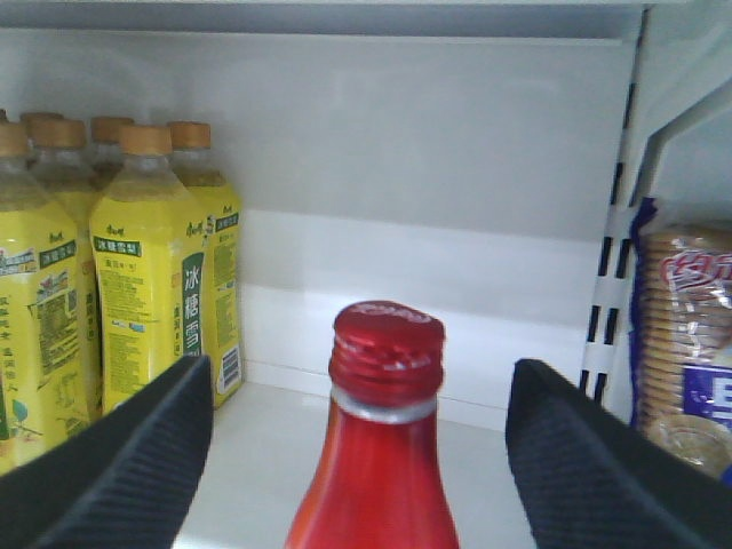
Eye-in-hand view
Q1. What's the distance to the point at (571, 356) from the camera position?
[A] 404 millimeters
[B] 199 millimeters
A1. A

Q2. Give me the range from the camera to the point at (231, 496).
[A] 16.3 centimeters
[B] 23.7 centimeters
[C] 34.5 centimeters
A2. C

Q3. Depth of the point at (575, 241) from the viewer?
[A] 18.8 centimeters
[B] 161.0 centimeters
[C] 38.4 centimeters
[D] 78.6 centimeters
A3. C

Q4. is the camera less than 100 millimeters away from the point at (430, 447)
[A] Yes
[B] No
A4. B

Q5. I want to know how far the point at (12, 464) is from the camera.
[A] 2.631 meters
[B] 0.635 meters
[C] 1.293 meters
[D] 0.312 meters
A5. D

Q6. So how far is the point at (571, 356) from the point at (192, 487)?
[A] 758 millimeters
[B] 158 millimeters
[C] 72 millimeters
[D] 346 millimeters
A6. D

